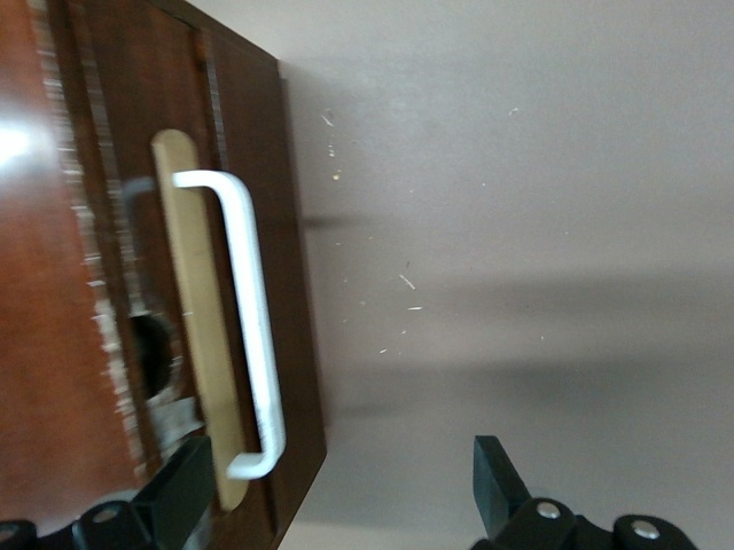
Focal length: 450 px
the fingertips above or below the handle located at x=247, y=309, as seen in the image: Below
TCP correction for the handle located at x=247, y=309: Left by 5 centimetres / up by 4 centimetres
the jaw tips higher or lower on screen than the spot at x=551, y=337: Lower
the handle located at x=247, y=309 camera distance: 22 centimetres
